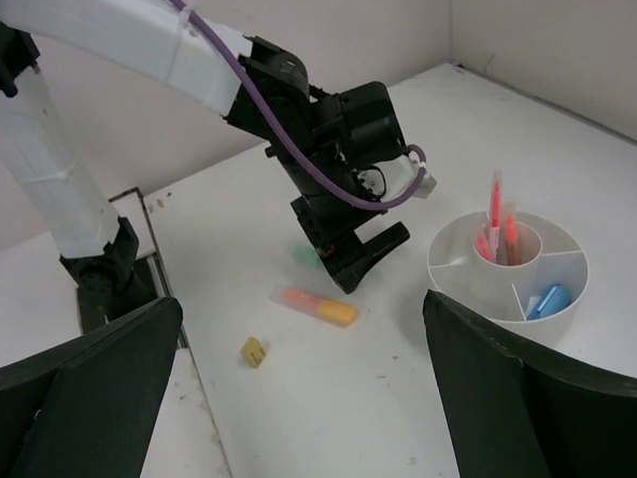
Please report the distance between the lens and point <1, 125>.

14.3 inches

I'd like the distance from the camera to point <218, 48>.

13.2 inches

Any idea how far point <172, 240> is from point <218, 48>?

16.2 inches

How far from the camera would you say point <497, 110> is?

29.9 inches

Would point <519, 207> be more than 40 inches from the camera in this shot?

no

Depth estimate for point <514, 12>, please.

29.5 inches

What is the depth value of point <153, 443>?

17.6 inches

Distance of point <172, 240> from the lens?

26.9 inches

